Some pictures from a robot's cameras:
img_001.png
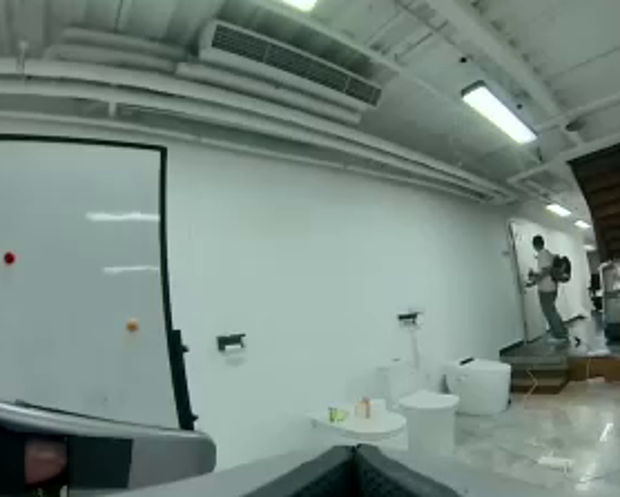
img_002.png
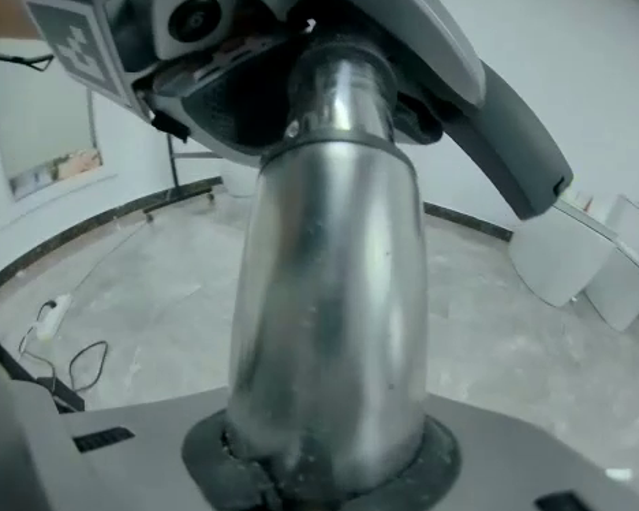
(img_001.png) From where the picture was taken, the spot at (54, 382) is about seventy-eight centimetres away.
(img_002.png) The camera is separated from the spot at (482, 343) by fifty-three centimetres.
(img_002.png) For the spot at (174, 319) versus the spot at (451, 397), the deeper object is the spot at (174, 319).
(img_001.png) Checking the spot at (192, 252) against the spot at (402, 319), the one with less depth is the spot at (192, 252).
